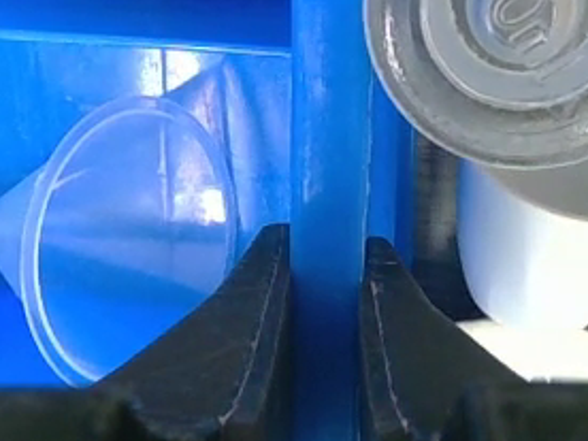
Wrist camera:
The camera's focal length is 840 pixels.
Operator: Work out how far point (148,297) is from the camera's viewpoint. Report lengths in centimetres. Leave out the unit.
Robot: 19.1
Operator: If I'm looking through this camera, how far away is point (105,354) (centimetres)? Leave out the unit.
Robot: 18.5
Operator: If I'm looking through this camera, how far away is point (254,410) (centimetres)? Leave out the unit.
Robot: 7.4
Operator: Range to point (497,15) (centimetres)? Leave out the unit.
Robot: 9.8
